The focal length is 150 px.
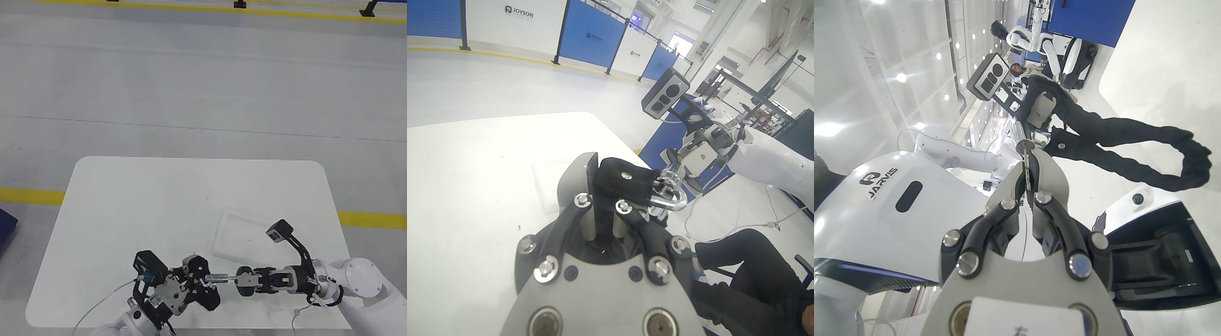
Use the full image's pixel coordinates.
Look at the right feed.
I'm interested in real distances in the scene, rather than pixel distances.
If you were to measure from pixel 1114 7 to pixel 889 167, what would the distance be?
1300 mm

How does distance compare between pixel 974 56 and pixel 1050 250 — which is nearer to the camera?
pixel 1050 250

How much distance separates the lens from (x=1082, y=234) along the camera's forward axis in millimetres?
74

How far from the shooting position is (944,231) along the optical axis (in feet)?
1.030

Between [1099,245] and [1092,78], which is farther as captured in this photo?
[1092,78]

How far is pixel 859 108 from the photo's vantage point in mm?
2498

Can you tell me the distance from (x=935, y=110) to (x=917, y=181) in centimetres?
483.4

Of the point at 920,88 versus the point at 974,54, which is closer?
the point at 920,88

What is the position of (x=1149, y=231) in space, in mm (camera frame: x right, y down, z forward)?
(537, 304, 617)

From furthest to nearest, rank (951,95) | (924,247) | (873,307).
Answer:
(951,95)
(873,307)
(924,247)

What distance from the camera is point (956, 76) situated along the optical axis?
4848 millimetres

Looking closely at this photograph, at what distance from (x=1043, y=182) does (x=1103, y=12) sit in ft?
4.070

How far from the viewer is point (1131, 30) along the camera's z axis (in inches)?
17.28

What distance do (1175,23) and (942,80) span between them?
17.112 ft

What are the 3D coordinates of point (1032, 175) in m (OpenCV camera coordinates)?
(0.009, 0.011, 0.114)

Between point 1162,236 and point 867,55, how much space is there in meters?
4.362

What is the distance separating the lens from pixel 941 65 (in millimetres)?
4114

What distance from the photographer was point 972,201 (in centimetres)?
39.3

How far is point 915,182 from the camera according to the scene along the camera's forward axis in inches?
12.99

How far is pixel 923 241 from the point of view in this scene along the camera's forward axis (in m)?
0.284

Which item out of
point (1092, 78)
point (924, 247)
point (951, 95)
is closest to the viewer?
point (924, 247)

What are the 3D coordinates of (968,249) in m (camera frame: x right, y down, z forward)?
(-0.022, 0.037, 0.061)

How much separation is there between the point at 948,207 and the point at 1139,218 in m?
0.710
